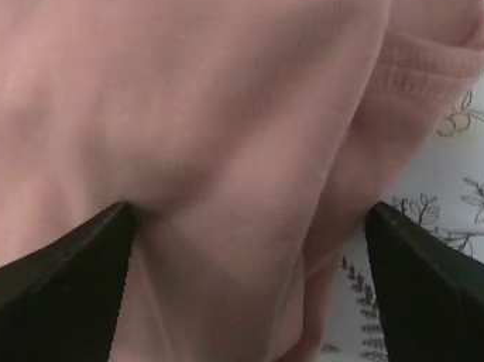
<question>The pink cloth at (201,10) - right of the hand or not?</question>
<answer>No</answer>
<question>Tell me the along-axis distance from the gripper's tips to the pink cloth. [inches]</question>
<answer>About 0.8 inches</answer>
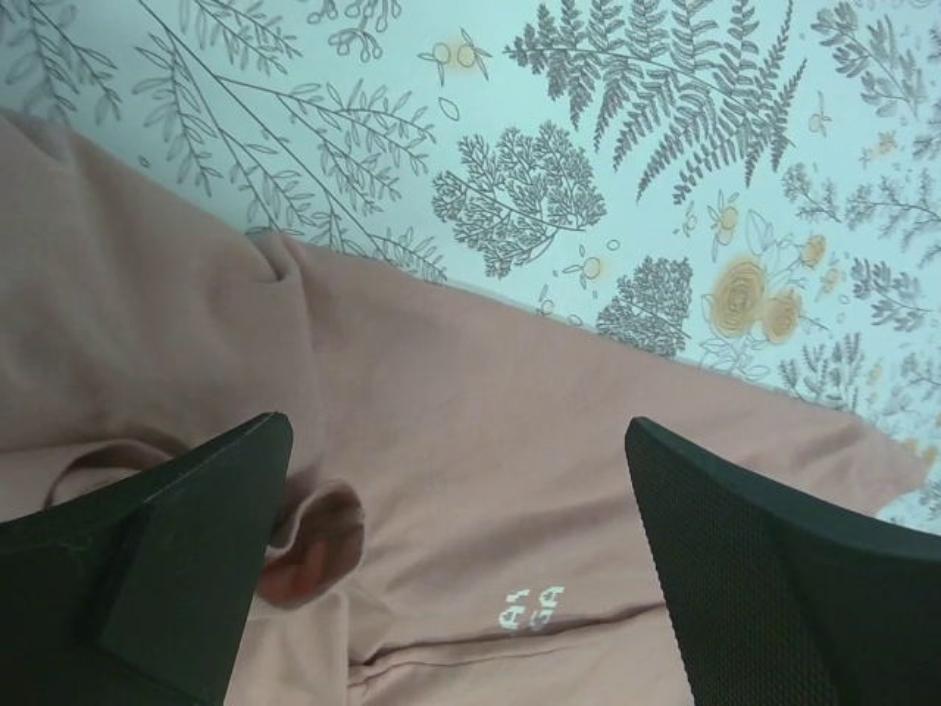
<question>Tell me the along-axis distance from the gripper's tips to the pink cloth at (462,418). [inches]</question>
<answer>About 1.9 inches</answer>
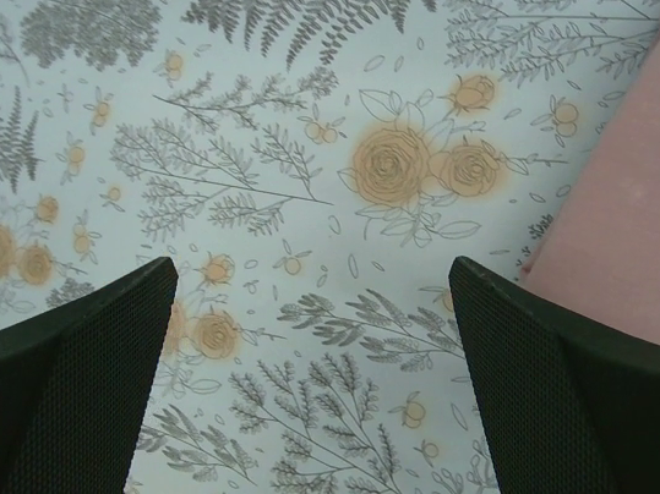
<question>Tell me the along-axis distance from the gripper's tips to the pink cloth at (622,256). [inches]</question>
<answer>About 0.7 inches</answer>
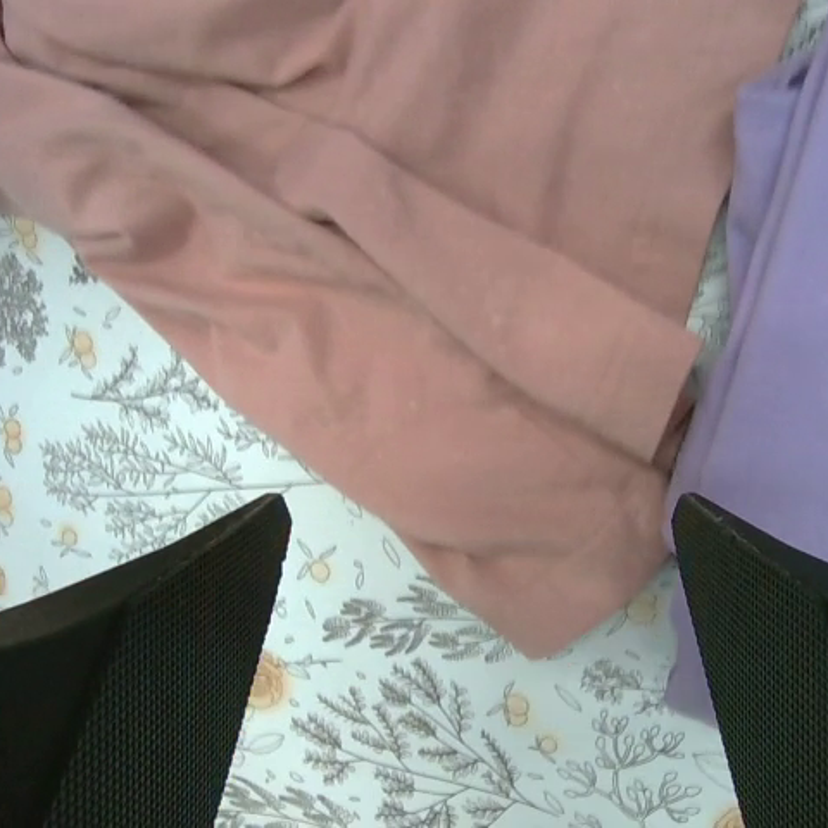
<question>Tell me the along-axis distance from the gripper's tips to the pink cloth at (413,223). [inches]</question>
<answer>About 5.0 inches</answer>
